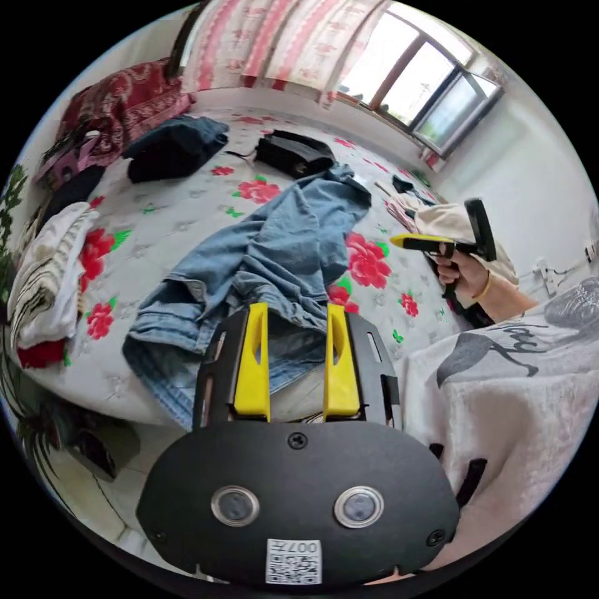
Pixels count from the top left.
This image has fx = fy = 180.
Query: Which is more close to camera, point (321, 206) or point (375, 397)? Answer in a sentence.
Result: In the depth comparison of point (321, 206) and point (375, 397), the closer one is point (375, 397).
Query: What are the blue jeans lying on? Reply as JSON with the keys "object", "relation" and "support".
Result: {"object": "blue jeans", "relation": "on", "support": "bed"}
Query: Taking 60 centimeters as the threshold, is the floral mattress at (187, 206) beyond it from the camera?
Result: no
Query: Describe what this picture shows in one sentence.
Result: A fisheye view shows a black and yellow gripper in front of denim clothing on a bed with a red flower pattern, with other clothes around it and a person holding a second gripper on the right near an open window.
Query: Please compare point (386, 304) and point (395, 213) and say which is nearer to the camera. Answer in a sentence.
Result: The nearer to the camera, of point (386, 304) and point (395, 213), is point (386, 304).
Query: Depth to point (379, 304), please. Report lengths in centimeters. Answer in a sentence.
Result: Point (379, 304) appears at a camera distance of 44.5 centimeters.
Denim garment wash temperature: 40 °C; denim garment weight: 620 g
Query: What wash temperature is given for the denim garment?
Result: 40 °C
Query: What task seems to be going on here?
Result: Folding or sorting clothes
